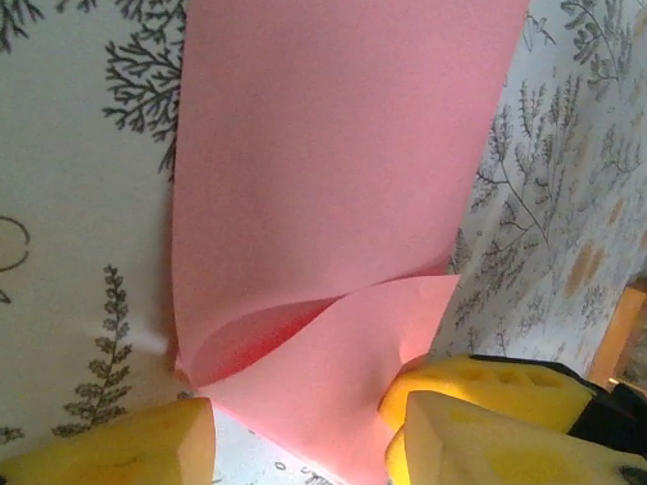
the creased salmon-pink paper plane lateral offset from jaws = 0.7 cm to the right
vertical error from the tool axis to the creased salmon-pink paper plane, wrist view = 6.2 cm up
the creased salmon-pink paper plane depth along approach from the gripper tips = 3.1 cm
